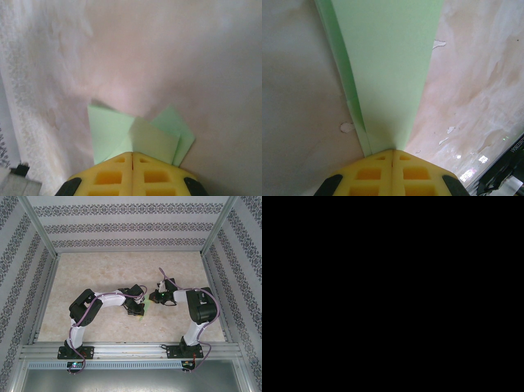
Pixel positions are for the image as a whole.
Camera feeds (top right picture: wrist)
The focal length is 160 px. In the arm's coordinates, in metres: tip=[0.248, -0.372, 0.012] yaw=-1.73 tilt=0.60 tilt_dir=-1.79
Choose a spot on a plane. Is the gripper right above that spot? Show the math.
Plane: pixel (384, 61)
Spot straight below the gripper: (390, 156)
Error right in the image ≈ -0.005 m
Error up in the image ≈ 0.059 m
Image right, in the arm's axes = (cos(yaw), sin(yaw)) = (cos(-1.73), sin(-1.73)) = (-0.159, -0.987)
Image up, in the arm's axes = (-sin(yaw), cos(yaw)) = (0.987, -0.159)
Move = error right * image right + error up * image up = -0.005 * (-0.159, -0.987) + 0.059 * (0.987, -0.159) = (0.059, -0.004) m
Goal = tip + move = (0.248, -0.372) + (0.059, -0.004) = (0.307, -0.376) m
Distance to move = sqrt(0.059^2 + (-0.004)^2) = 0.059 m
Lined up (within 0.02 m)? 0.059 >= 0.02, so no
